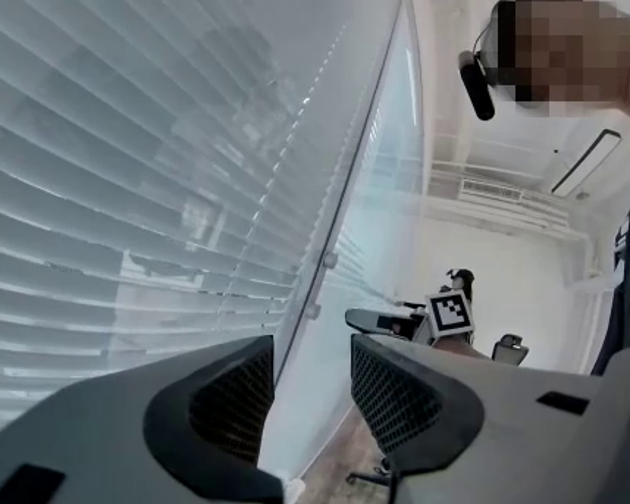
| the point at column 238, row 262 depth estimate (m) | 0.26 |
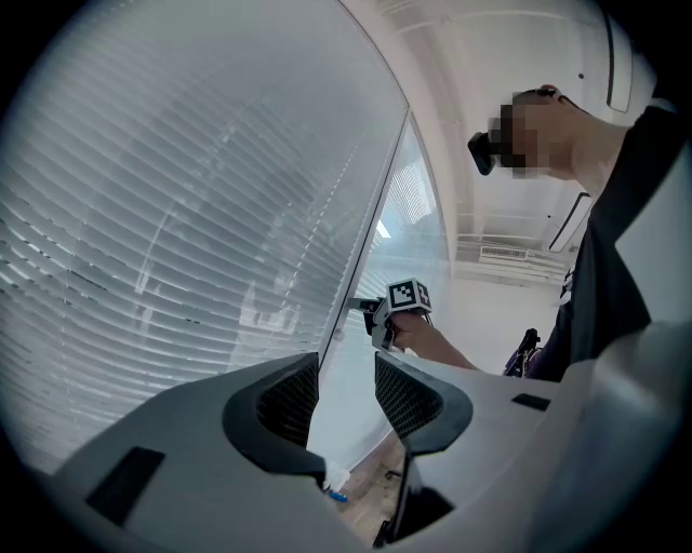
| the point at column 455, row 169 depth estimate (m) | 1.83 |
